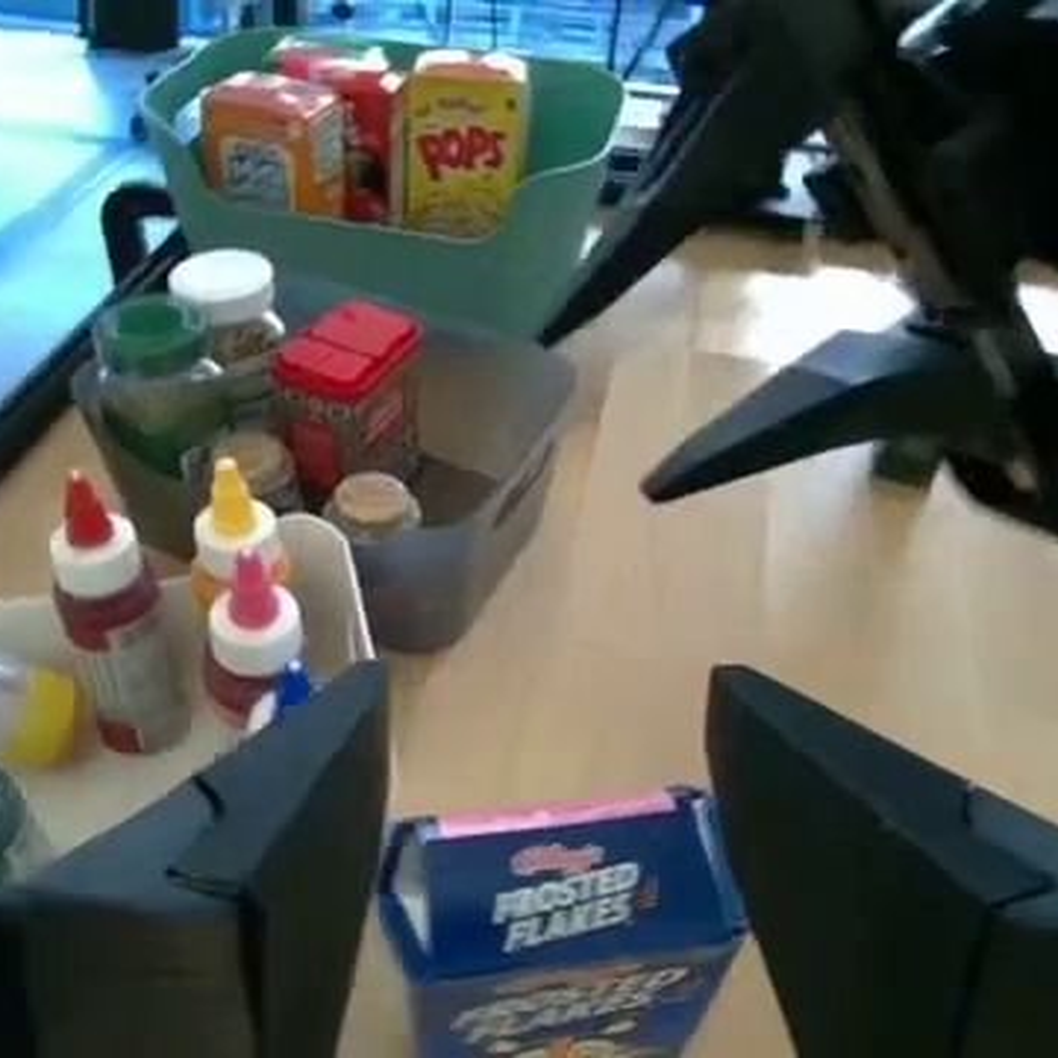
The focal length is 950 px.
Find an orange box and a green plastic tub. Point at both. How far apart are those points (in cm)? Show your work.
Orange box: at (268, 116), depth ≈ 53.5 cm
Green plastic tub: at (471, 280), depth ≈ 54.5 cm
Difference across the image ≈ 14.6 cm
Depth difference = 54.5 - 53.5 = 1.0 cm
Total distance = √(difference across the image² + depth difference²) = √(14.6² + 1.0²) = 14.6 cm
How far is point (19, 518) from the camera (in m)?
0.463
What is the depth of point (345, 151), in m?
0.578
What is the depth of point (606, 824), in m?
0.215
